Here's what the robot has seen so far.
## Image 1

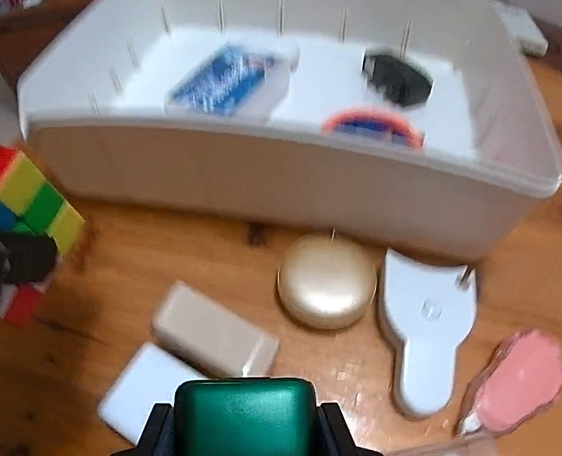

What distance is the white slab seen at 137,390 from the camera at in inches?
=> 6.9 in
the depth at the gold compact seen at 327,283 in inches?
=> 8.7 in
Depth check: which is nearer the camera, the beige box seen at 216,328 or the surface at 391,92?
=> the beige box seen at 216,328
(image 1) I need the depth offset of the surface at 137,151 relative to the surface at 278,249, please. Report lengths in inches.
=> -1.3 in
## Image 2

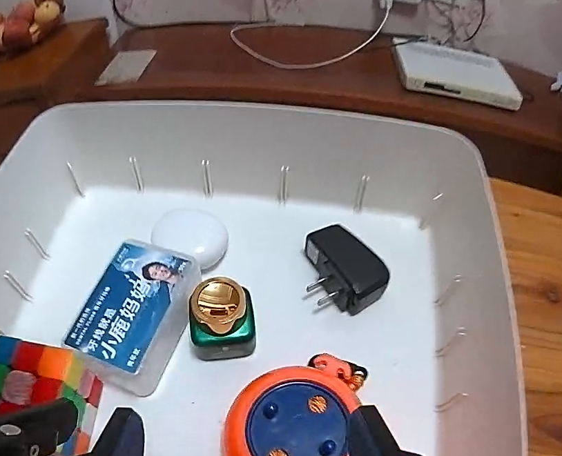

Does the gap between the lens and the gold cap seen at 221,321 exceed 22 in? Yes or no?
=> no
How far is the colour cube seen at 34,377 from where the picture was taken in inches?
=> 7.2 in
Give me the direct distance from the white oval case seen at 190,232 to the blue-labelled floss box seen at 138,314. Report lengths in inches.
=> 2.9 in
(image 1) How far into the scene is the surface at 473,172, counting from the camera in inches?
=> 7.1 in
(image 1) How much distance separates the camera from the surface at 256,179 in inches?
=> 8.7 in
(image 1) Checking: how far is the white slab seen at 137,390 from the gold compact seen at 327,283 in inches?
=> 4.3 in
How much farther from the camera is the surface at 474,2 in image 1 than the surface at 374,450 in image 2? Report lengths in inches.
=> 8.8 in
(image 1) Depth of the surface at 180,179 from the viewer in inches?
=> 9.3 in
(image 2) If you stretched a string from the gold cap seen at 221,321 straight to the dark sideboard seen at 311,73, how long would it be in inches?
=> 35.6 in
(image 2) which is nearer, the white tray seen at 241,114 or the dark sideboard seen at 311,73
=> the white tray
